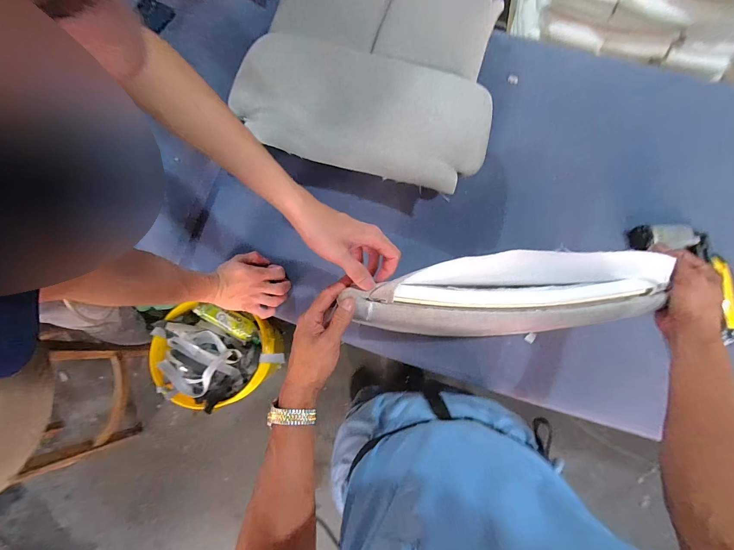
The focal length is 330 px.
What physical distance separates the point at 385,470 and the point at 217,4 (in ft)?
3.049

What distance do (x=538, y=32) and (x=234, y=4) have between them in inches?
40.78

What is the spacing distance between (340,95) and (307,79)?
62mm

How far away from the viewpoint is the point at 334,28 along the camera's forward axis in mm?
645

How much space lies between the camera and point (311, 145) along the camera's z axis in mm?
559

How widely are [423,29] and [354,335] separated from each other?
64.0 centimetres

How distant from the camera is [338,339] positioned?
385mm

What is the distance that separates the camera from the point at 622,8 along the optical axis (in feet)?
3.471

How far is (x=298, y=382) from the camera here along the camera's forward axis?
0.383 meters

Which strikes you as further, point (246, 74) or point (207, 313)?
point (207, 313)

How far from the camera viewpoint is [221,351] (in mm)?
955

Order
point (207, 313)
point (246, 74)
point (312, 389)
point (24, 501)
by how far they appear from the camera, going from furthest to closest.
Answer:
point (24, 501) > point (207, 313) > point (246, 74) > point (312, 389)

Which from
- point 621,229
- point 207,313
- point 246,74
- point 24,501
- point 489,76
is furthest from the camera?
point 24,501

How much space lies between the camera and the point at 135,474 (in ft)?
3.994

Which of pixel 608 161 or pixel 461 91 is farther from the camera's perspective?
pixel 608 161

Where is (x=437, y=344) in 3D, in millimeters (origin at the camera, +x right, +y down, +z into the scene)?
(128, 127, 601)

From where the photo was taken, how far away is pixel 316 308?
415 mm

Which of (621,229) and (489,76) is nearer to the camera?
(621,229)

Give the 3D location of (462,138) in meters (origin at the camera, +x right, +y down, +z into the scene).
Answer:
(0.156, -0.223, 0.541)

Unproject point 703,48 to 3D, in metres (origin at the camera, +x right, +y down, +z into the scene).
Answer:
(1.098, -0.741, 1.079)

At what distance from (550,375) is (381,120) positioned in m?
0.535

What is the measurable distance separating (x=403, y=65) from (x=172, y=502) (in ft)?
5.256

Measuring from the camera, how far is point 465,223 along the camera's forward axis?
0.664m
